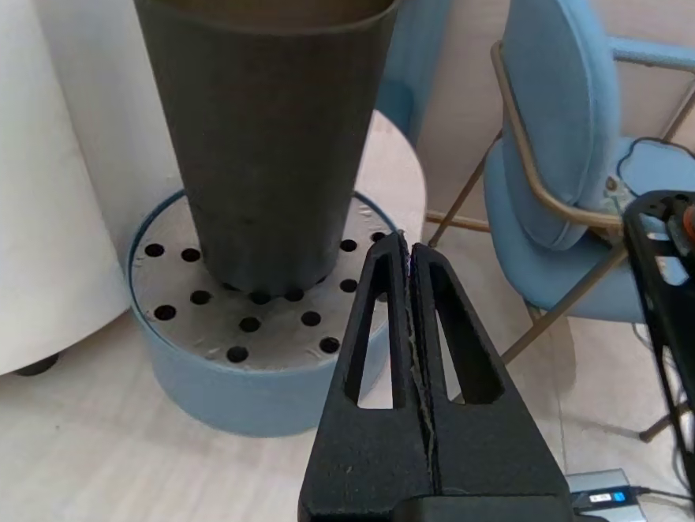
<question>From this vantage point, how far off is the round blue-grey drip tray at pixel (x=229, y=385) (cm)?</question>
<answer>The depth is 19.3 cm.</answer>
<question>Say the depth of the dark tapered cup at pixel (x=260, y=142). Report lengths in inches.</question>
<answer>It's 5.9 in away.</answer>
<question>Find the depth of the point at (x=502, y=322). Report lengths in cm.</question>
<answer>I'd say 118.1 cm.</answer>
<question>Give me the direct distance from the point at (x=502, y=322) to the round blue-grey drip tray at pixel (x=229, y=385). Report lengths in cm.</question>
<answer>The distance is about 107.0 cm.</answer>
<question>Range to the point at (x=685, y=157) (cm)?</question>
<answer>The depth is 110.4 cm.</answer>
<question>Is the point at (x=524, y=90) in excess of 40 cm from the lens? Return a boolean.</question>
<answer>True</answer>
